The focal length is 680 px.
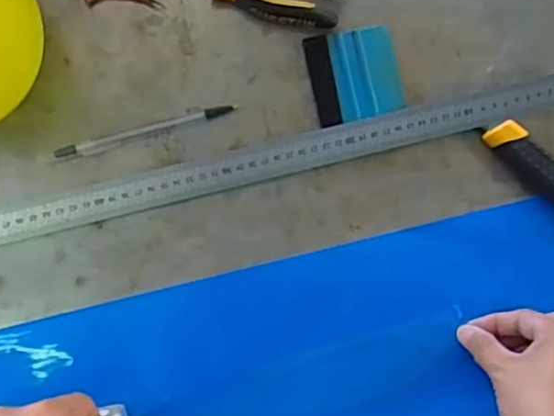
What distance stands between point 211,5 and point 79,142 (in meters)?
0.150

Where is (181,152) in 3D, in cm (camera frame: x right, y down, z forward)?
(-7.5, -4.3, 54.0)

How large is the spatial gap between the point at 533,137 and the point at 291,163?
0.661 feet

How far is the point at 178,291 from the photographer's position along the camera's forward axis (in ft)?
1.757

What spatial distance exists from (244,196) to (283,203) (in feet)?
0.104

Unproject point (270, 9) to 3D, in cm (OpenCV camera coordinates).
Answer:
(-0.5, -15.3, 53.7)

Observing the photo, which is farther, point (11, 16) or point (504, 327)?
point (504, 327)

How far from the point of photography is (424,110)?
1.799ft

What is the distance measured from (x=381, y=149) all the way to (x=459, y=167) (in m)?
0.067

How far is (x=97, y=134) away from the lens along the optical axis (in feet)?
1.759

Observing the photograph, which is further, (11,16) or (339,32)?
(339,32)

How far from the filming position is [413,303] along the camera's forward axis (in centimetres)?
54.7

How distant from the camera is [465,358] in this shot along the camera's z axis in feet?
1.771

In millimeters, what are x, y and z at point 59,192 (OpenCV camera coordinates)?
(-166, -12, 531)

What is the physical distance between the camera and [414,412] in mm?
539

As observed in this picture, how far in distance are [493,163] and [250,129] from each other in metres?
0.201

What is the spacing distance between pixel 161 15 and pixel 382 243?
0.251 meters

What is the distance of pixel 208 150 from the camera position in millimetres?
541

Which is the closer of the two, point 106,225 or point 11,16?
point 11,16

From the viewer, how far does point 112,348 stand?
0.527 metres

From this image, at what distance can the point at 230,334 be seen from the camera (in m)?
0.540
